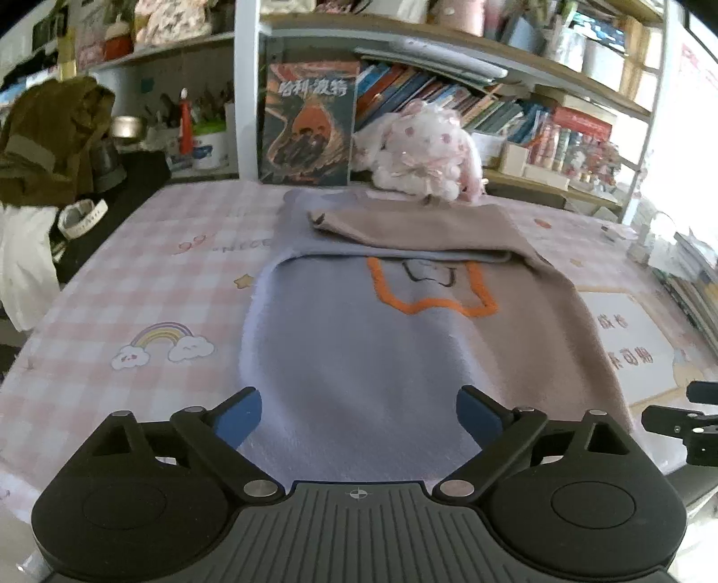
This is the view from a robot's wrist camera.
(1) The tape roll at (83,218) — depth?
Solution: Seen from the camera, the tape roll at (83,218) lies at a depth of 14.9 inches.
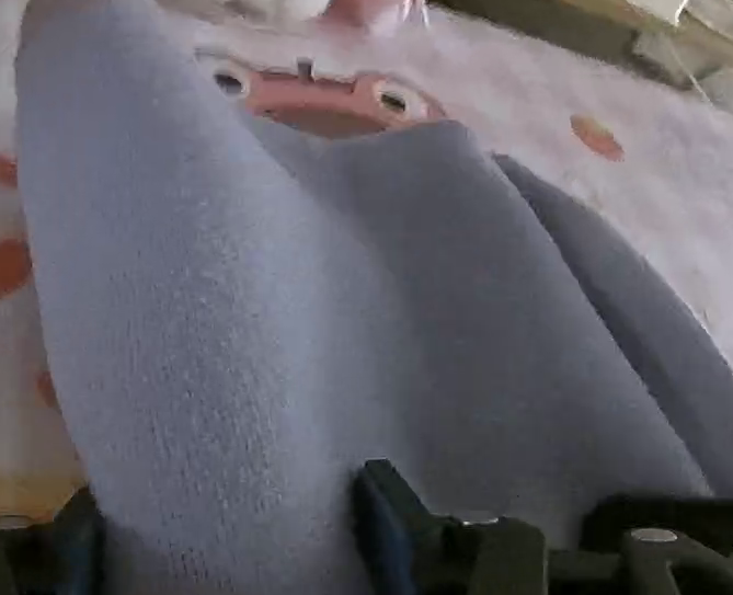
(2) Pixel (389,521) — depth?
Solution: Seen from the camera, pixel (389,521) lies at a depth of 4.5 inches.
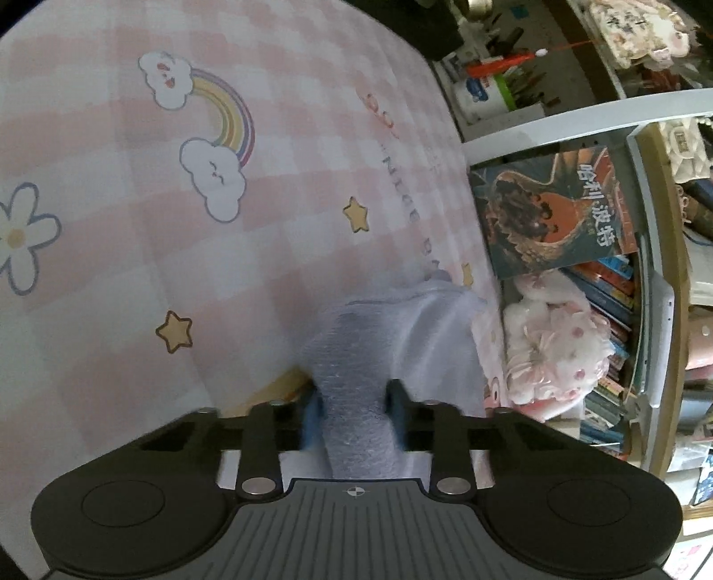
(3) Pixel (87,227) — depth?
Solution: Seen from the camera, pixel (87,227) lies at a depth of 3.5 inches.
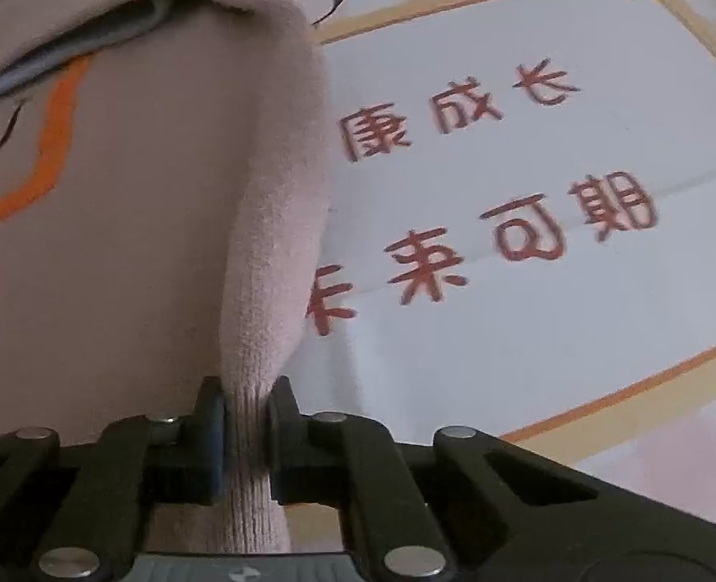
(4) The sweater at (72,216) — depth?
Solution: Seen from the camera, the sweater at (72,216) lies at a depth of 8.4 inches.
